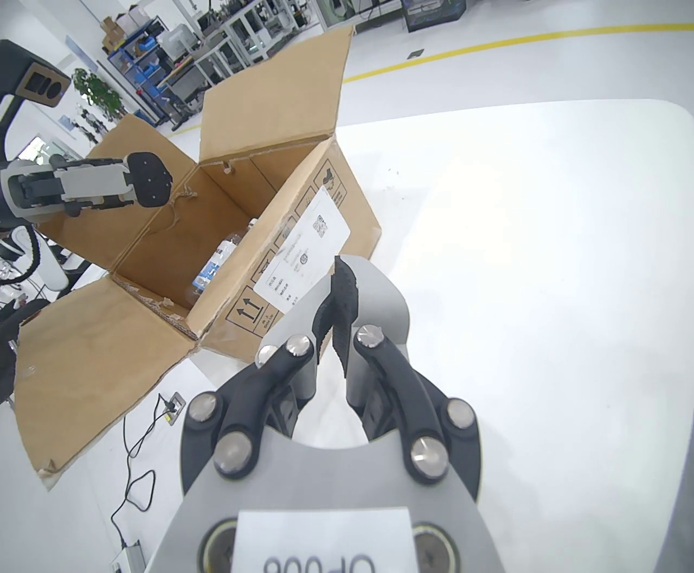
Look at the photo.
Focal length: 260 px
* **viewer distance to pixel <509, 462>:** 197 millimetres
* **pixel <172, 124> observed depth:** 4708 millimetres
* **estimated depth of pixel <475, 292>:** 279 millimetres
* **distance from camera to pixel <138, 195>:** 275 millimetres
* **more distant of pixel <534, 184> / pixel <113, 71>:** pixel <113, 71>
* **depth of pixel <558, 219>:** 273 millimetres
